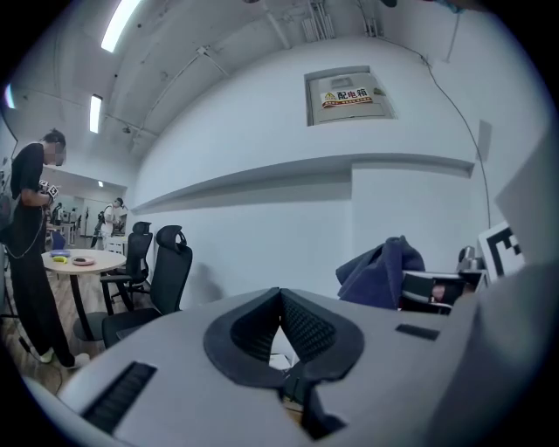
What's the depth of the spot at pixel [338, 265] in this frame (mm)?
605 millimetres
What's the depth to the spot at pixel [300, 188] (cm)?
71.9 centimetres
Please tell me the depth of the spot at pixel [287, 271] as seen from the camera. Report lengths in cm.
70.8 centimetres
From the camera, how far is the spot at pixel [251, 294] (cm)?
9.4 centimetres
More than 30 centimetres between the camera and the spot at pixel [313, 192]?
yes
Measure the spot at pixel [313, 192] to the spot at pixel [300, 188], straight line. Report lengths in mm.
75 millimetres
